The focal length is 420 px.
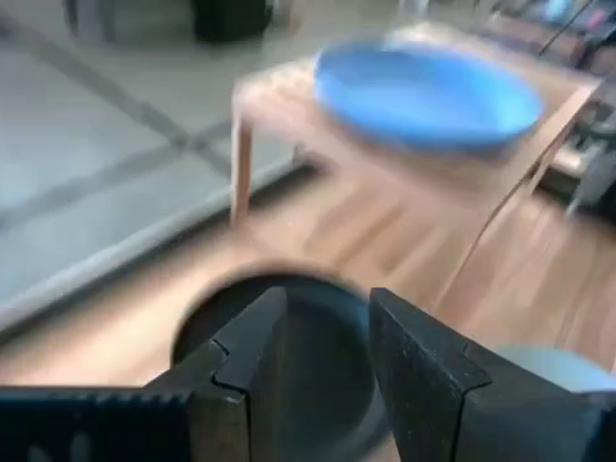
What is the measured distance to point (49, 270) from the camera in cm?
142.9

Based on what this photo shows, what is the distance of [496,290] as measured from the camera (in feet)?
1.557

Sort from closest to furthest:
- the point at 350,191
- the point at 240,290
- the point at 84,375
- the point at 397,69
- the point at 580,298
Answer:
1. the point at 84,375
2. the point at 240,290
3. the point at 397,69
4. the point at 580,298
5. the point at 350,191

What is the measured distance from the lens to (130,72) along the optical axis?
9.057 feet

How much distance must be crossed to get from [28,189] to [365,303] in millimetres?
1860

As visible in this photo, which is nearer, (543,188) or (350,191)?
(350,191)

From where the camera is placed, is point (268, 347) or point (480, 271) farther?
point (480, 271)

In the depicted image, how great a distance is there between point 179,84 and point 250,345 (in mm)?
2957

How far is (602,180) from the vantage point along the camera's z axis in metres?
0.622

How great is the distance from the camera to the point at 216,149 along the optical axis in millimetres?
2184

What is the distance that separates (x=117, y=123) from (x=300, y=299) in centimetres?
220.9

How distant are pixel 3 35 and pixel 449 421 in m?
3.907

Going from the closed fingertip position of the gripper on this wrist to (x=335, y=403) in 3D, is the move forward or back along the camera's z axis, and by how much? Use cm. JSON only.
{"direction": "forward", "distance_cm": 22.8}

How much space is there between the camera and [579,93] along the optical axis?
49.9cm

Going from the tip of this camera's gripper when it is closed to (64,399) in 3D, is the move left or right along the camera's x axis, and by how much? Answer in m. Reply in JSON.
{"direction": "left", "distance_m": 0.027}

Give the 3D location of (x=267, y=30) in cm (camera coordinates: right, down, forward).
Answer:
(-36.5, -180.2, 371.6)

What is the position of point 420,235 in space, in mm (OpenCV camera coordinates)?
(141, 6, 529)

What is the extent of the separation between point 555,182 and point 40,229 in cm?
170.0

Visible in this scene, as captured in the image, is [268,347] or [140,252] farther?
[140,252]

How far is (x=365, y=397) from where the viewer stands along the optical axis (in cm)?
34.4

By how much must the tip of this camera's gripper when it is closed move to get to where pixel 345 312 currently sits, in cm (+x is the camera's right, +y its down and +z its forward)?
(3.0, 5.9, 29.5)

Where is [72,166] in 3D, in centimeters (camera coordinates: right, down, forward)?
(-110.9, -30.5, 191.2)

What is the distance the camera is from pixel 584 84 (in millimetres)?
533

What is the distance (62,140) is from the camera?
6.748 ft

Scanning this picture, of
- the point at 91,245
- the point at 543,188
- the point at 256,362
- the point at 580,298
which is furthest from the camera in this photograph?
the point at 91,245

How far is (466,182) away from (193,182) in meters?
1.757

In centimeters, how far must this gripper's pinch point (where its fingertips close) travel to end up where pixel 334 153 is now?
25.6
